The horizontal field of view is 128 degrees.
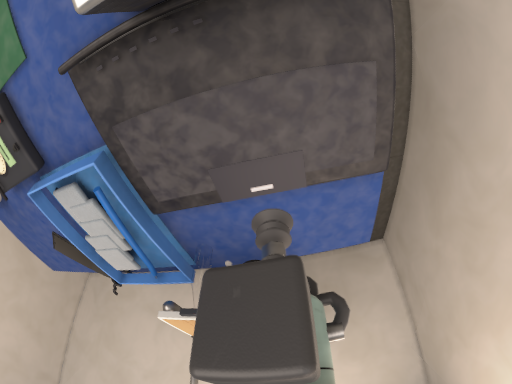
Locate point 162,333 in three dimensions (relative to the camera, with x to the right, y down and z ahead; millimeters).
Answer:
(-901, 1363, 1793)

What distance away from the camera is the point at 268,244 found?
11.5cm

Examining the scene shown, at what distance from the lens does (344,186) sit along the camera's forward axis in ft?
1.806

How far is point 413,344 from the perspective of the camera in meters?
1.214

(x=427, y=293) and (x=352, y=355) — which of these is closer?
(x=427, y=293)

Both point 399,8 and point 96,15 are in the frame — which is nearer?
point 96,15

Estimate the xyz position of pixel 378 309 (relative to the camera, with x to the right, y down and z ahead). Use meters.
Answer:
(1.013, 0.971, 1.538)

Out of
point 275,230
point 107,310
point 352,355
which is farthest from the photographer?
point 107,310

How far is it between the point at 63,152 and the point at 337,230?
0.823 meters

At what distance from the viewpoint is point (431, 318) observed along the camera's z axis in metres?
1.074

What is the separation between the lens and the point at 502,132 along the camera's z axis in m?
0.467

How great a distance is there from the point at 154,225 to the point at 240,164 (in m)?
0.308

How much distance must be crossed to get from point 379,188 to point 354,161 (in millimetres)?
161

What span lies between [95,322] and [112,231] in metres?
2.467

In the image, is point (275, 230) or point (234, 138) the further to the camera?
point (234, 138)

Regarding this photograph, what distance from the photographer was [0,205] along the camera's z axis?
58.7 cm

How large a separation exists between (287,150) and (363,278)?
1818mm

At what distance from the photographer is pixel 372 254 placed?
1925 millimetres

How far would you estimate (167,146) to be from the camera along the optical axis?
1.418 feet

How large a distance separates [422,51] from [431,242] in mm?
1116

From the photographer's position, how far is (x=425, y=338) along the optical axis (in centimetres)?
111.4

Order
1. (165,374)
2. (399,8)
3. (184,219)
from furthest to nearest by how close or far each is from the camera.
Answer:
(165,374) → (399,8) → (184,219)

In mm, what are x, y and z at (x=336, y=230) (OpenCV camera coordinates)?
(248, 118, 670)
